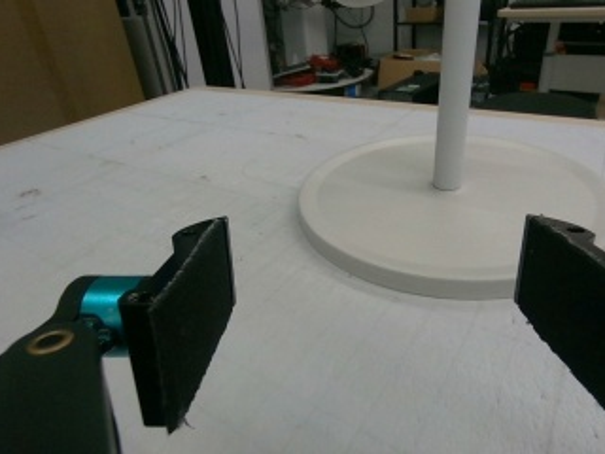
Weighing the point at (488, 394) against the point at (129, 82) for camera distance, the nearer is the point at (488, 394).
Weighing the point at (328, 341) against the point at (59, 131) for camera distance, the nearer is the point at (328, 341).
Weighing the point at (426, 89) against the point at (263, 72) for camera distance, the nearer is the point at (426, 89).
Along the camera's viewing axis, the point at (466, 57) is 23.1 centimeters out.
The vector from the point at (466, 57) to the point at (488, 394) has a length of 18.2 centimeters.
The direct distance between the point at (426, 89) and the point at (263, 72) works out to 113.0 centimeters.
